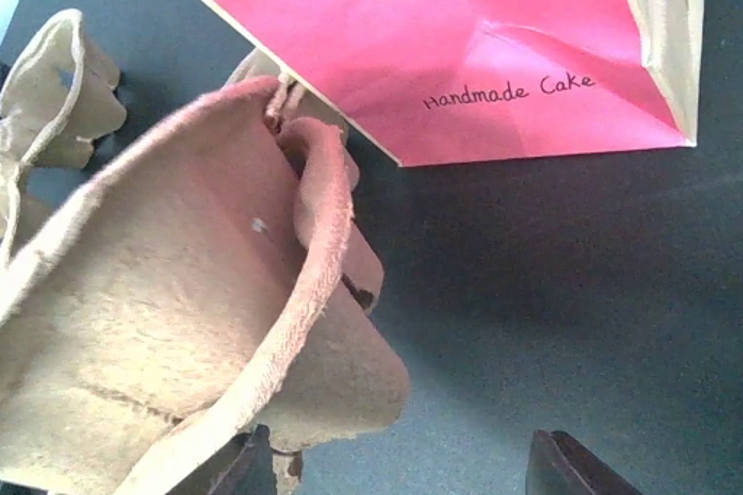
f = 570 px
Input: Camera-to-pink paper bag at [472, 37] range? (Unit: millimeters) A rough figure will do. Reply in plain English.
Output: That's 161 mm.
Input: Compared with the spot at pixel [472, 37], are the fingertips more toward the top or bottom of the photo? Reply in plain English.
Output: The fingertips are closer to the bottom edge than the spot at pixel [472, 37].
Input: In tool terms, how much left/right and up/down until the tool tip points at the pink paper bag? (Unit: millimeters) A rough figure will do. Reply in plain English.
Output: 20 mm to the right and 59 mm up, roughly.
